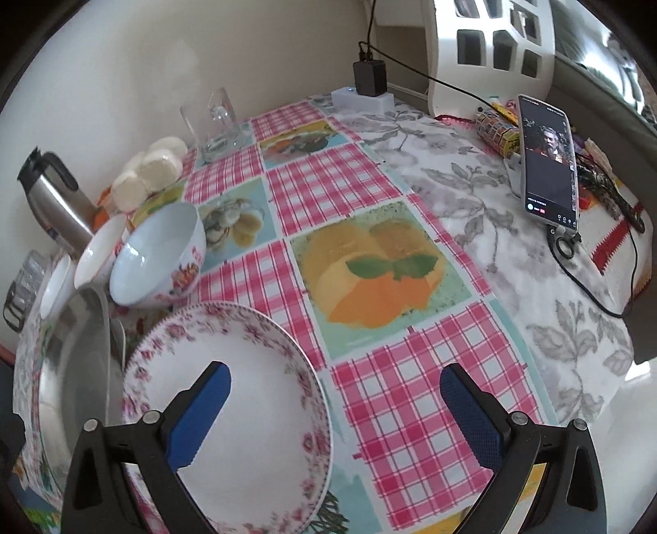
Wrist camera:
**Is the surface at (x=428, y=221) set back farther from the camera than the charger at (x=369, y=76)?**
no

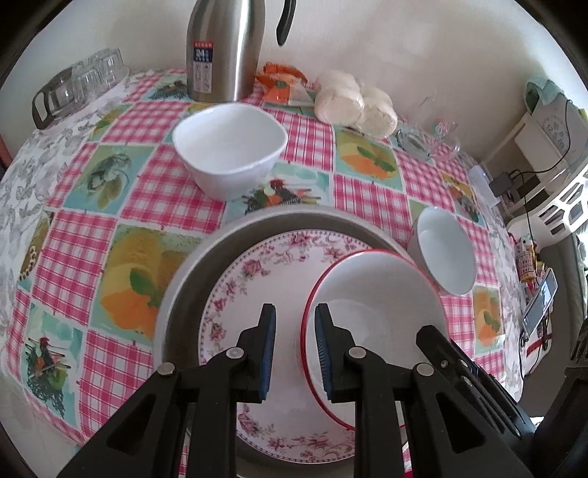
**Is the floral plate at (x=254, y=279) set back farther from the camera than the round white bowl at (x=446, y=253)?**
no

